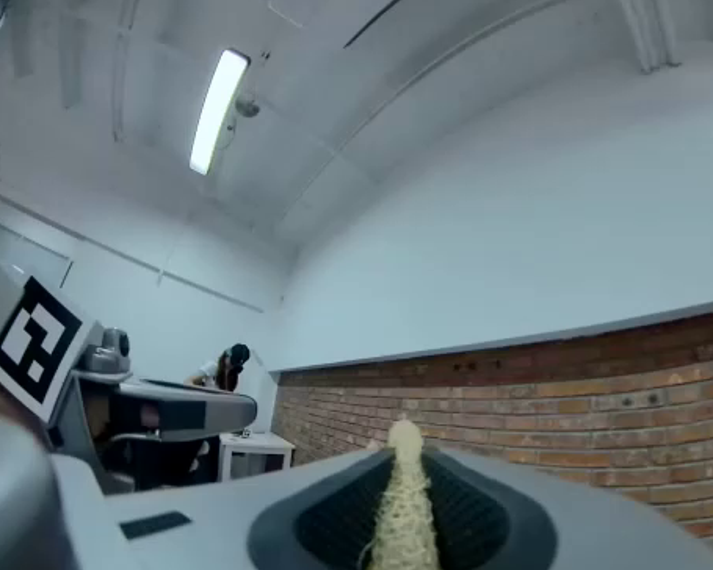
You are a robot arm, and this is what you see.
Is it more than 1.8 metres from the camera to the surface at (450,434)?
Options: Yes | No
No
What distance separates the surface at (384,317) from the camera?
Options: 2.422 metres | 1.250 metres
1.250 metres
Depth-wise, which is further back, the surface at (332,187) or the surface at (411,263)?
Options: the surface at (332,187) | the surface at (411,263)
the surface at (332,187)
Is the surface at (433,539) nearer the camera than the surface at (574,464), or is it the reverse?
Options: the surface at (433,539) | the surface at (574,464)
the surface at (433,539)
